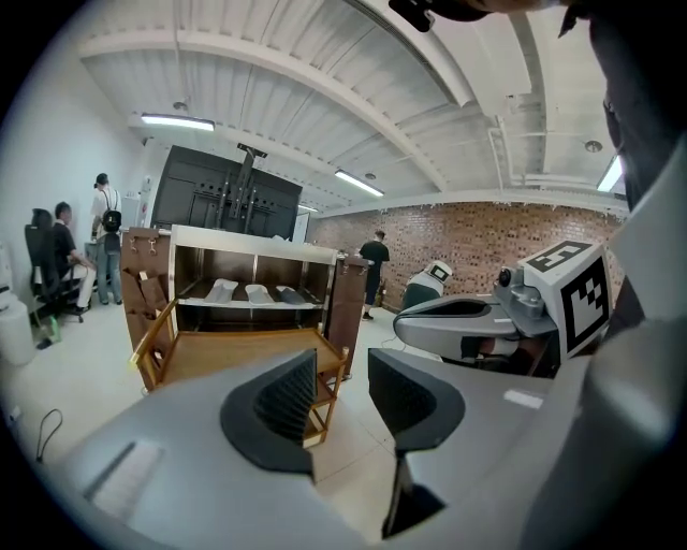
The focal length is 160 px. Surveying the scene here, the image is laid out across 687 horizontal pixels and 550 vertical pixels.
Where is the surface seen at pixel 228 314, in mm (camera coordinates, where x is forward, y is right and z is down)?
(976, -817, 275)

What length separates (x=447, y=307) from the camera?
14.5 cm

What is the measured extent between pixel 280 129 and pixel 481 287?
4256 millimetres

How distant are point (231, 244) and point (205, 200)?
0.750 metres

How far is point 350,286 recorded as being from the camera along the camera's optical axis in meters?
0.942

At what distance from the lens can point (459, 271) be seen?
260.8 cm

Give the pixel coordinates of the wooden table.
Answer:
(242, 349)

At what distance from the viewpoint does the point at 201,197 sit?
2.815 feet

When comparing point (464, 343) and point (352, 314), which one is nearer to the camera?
point (464, 343)

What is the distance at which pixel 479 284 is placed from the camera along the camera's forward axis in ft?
7.644

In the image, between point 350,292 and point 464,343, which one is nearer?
point 464,343

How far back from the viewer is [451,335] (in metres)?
0.107

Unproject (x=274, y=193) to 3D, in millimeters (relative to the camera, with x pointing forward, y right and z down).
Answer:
(1268, -618, -712)

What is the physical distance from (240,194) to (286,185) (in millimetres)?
462

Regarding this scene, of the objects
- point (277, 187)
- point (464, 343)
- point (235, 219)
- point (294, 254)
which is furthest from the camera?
point (277, 187)

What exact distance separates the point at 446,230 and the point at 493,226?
0.877 metres

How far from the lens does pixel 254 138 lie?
2081mm

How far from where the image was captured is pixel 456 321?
0.113 meters
